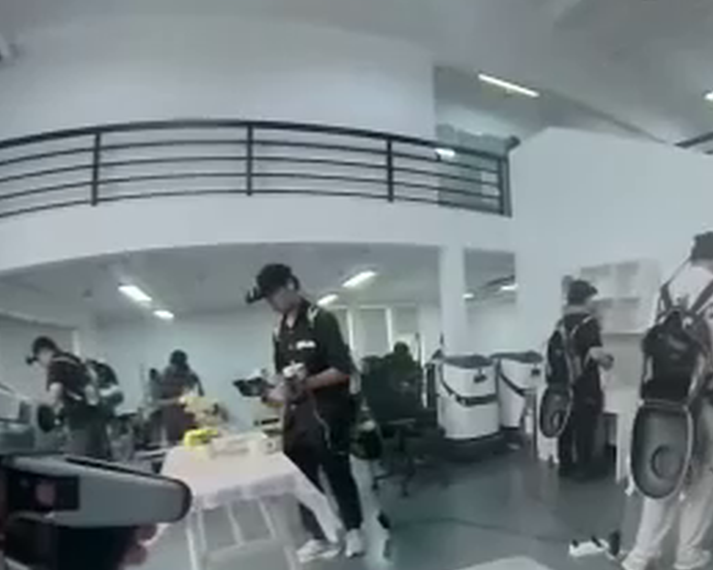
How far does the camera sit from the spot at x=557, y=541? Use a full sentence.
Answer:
The spot at x=557, y=541 sits 195 cm from the camera.
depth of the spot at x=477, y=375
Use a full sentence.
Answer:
The camera sees the spot at x=477, y=375 at a depth of 390 cm.
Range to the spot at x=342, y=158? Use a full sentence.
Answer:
From the viewpoint of this photo, the spot at x=342, y=158 is 477 cm away.
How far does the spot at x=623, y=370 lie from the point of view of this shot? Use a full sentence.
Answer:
From the viewpoint of this photo, the spot at x=623, y=370 is 310 cm away.
